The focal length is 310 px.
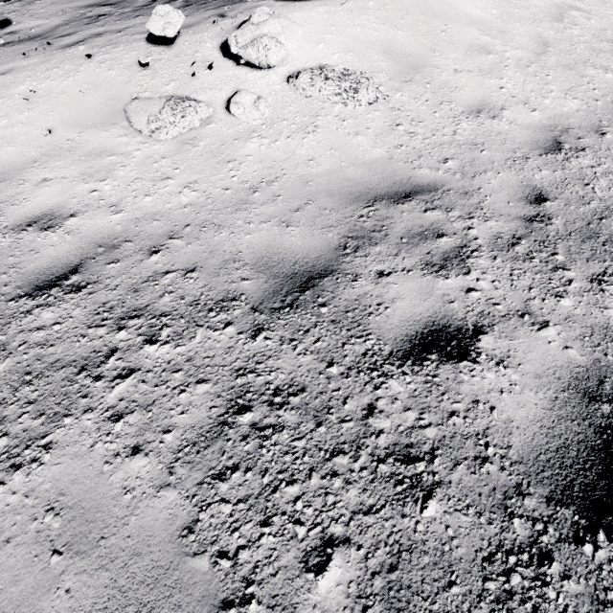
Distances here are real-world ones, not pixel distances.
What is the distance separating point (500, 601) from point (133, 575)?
1.62 m

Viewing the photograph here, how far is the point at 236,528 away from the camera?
151 cm

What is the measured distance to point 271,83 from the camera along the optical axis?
440 centimetres

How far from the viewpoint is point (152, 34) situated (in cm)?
545

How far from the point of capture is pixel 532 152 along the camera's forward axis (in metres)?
3.86

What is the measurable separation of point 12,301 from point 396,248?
3.35m

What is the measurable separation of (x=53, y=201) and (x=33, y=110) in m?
2.37

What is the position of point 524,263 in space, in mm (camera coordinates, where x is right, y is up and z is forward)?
(1862, 364, 2619)

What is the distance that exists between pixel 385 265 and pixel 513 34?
5751 millimetres

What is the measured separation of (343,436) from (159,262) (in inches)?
86.3

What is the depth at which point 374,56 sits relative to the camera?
4578mm

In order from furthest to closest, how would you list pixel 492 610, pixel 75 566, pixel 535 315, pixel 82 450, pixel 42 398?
pixel 535 315 > pixel 42 398 > pixel 82 450 > pixel 75 566 > pixel 492 610

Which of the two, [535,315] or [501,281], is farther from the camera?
[501,281]

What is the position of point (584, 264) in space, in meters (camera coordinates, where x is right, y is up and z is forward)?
(2.35, 0.35, 2.59)

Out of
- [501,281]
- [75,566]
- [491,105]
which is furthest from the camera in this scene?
[491,105]

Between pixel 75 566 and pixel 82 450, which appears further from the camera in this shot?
pixel 82 450

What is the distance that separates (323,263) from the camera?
2701 mm

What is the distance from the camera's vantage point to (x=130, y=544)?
58.4 inches

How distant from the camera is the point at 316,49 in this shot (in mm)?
4660

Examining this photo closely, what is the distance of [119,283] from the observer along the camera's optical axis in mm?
2662

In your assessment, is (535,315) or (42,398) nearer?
(42,398)

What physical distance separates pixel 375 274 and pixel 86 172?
3.73 metres

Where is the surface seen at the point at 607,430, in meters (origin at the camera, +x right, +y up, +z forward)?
(1.70, -0.70, 1.73)
